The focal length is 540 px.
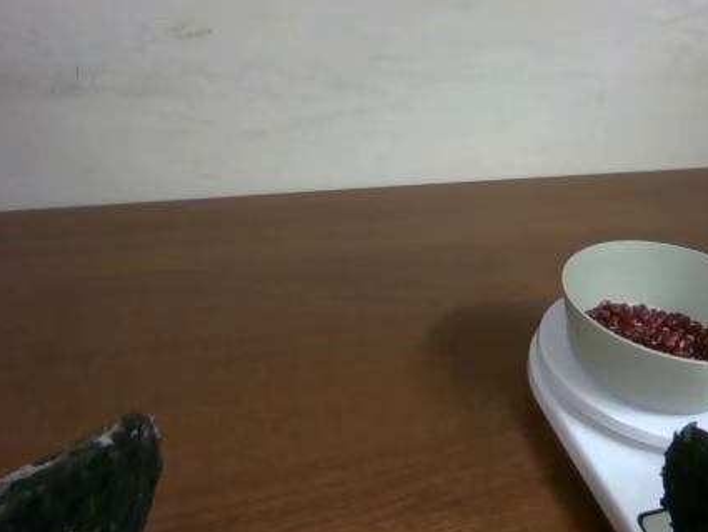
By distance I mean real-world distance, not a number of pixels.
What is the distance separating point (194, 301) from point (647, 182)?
540 millimetres

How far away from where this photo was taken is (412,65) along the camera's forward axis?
57.0 centimetres

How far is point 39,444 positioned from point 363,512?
0.615ft

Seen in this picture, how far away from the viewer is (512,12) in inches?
21.81

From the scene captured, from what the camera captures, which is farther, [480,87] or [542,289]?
[480,87]

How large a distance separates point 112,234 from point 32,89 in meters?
0.155

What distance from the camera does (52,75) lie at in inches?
21.26

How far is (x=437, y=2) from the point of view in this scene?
542 millimetres

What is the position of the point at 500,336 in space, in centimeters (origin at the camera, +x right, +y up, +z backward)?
(10.8, -5.1, -38.8)

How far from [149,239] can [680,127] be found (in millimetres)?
633

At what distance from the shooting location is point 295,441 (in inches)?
12.38

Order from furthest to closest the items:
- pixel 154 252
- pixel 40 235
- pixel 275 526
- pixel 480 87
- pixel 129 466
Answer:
pixel 480 87 > pixel 40 235 > pixel 154 252 > pixel 275 526 > pixel 129 466

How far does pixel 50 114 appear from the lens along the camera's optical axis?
1.824 ft

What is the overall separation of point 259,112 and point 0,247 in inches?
10.42

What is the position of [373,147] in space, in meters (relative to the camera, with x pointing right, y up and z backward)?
(0.024, 0.133, -0.609)

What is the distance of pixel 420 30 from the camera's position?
55.4cm

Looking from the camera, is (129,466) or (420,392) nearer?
(129,466)

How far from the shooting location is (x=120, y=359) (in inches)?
15.06

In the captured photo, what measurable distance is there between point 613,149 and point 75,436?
0.626 m

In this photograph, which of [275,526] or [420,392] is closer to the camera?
[275,526]

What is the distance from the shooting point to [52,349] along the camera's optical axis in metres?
0.394

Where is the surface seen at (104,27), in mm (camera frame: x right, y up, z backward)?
(-227, 219, -524)

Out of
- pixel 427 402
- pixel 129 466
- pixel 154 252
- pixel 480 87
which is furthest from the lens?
pixel 480 87
